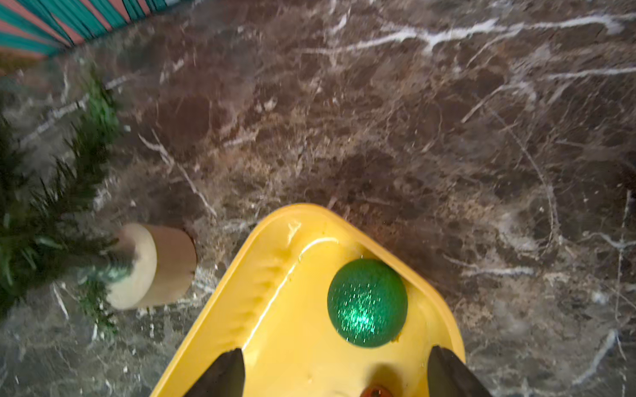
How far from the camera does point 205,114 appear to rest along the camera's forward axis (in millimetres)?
349

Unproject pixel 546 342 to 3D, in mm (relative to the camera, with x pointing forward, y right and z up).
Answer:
(189, 158, -93)

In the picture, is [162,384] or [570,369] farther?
[162,384]

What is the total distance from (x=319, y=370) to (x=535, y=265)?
18.4cm

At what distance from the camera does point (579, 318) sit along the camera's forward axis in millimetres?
185

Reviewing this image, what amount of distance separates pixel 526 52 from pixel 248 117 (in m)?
0.268

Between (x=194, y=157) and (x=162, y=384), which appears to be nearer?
(x=162, y=384)

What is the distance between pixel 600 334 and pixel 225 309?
0.864 feet

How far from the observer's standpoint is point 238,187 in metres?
0.310

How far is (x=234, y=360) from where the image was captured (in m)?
0.089

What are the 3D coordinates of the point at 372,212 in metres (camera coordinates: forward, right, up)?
(0.252, 0.049, -0.012)

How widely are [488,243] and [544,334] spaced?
0.217 feet

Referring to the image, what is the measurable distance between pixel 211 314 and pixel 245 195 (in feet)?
0.394

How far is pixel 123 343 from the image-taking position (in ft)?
1.063

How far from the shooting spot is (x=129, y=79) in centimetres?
41.3

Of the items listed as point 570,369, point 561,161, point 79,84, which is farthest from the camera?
point 79,84

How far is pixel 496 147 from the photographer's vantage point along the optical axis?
225mm

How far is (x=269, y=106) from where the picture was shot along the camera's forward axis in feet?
1.038

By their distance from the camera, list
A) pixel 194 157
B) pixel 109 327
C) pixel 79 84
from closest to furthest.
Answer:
pixel 109 327, pixel 194 157, pixel 79 84

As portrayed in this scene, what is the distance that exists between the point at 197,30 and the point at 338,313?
37.5 centimetres

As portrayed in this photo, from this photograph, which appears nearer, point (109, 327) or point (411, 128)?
point (411, 128)

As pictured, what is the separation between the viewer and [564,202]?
201mm

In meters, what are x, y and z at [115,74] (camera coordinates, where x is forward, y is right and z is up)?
(0.427, -0.288, 0.165)
